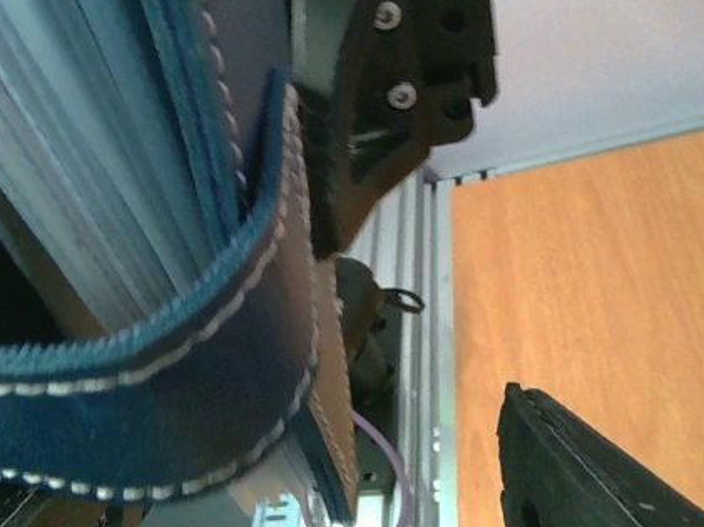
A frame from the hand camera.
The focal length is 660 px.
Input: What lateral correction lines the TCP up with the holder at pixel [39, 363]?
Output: left by 2.3cm
